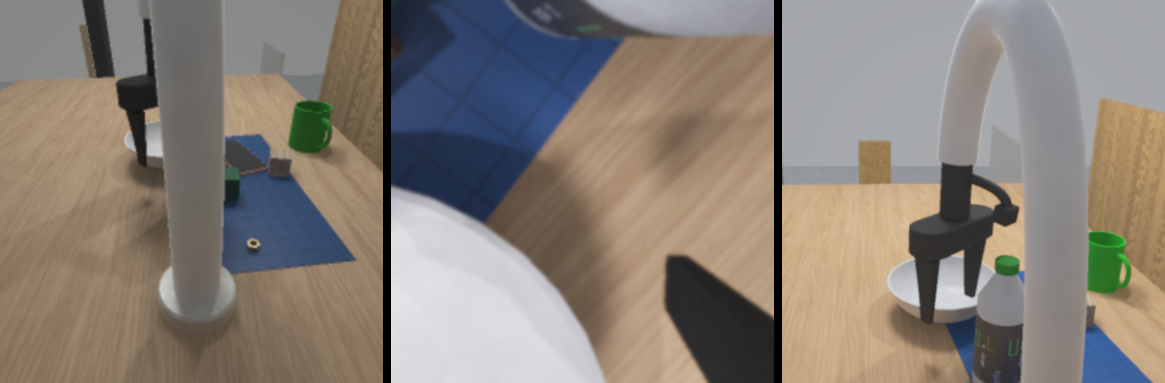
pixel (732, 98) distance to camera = 21.1 centimeters
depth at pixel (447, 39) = 17.9 centimeters
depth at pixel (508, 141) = 19.5 centimeters
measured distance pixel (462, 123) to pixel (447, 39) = 3.2 centimeters
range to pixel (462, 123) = 18.9 centimeters
